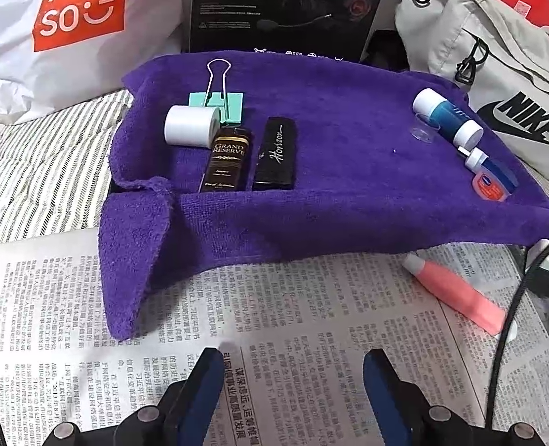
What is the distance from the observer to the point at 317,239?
149 millimetres

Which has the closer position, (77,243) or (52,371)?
(52,371)

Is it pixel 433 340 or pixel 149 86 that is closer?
pixel 433 340

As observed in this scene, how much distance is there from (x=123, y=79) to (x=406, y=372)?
1.026ft

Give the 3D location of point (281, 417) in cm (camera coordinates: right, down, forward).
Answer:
(0.2, 7.8, 10.5)

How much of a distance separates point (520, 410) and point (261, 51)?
40.8cm

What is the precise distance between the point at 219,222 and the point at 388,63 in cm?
39.4

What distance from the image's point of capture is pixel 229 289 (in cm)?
14.1

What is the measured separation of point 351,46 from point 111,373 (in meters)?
0.401

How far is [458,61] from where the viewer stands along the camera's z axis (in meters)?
0.277

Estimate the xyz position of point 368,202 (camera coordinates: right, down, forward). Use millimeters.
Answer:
(44, -11, 140)

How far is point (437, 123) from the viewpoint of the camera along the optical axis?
0.888 ft

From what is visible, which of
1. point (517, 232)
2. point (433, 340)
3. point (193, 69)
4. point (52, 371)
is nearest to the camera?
point (52, 371)

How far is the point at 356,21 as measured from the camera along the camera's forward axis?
30.1cm

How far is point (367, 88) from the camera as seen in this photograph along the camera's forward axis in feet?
0.966

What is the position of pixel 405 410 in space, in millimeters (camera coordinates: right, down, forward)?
(37, 51, 67)

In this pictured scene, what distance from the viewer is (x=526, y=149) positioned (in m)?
0.303

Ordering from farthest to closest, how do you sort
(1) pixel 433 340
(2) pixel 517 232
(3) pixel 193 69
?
1. (3) pixel 193 69
2. (2) pixel 517 232
3. (1) pixel 433 340

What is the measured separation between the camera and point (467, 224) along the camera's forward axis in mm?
160

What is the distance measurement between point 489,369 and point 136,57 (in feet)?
1.252

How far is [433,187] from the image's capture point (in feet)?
0.699

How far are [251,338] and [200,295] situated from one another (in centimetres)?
3.2

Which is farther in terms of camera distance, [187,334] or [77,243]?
[77,243]
